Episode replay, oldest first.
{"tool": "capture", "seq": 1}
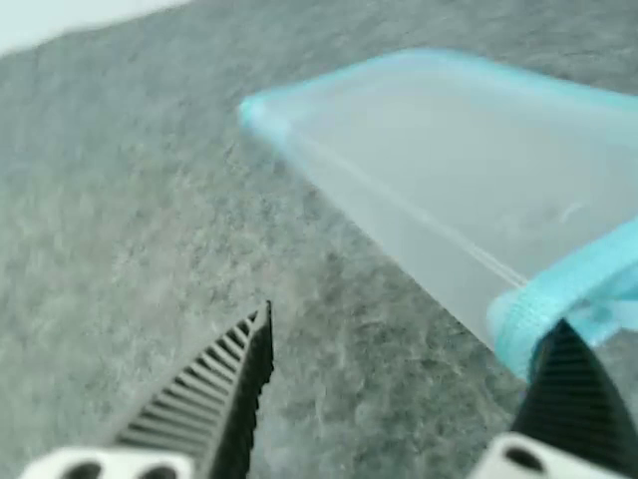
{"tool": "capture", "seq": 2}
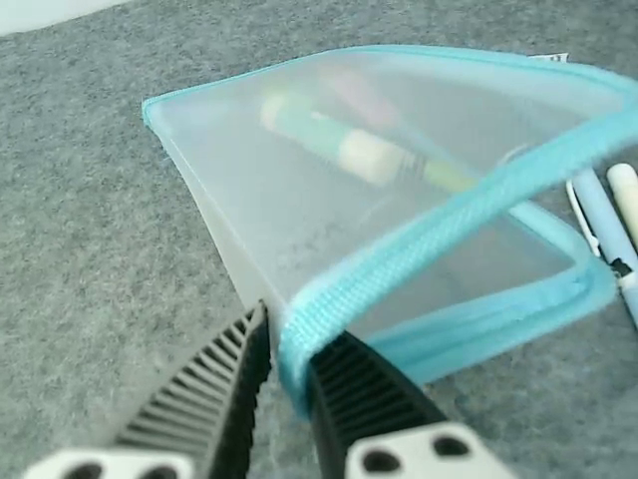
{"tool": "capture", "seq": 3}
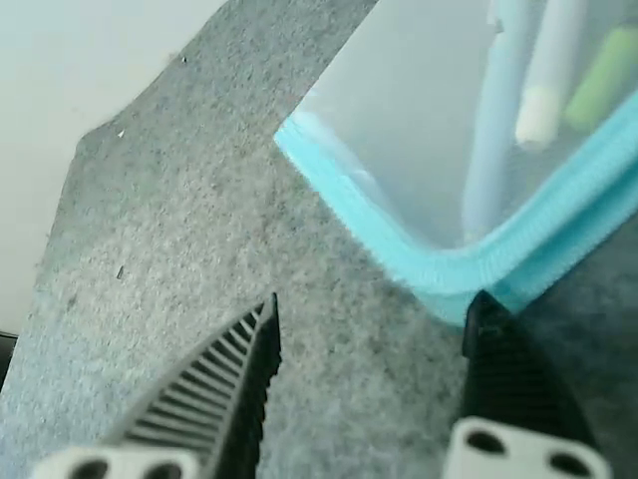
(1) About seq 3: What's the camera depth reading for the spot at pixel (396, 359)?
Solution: Approx. 14.6 centimeters
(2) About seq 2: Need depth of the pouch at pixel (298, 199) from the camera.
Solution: Approx. 17.7 centimeters
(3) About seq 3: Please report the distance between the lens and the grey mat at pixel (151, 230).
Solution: Approx. 29.7 centimeters
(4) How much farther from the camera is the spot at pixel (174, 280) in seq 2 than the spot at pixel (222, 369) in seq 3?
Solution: 10.7 centimeters
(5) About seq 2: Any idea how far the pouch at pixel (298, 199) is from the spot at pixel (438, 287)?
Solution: Approx. 6.4 centimeters
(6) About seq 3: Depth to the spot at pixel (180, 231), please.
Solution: Approx. 27.0 centimeters
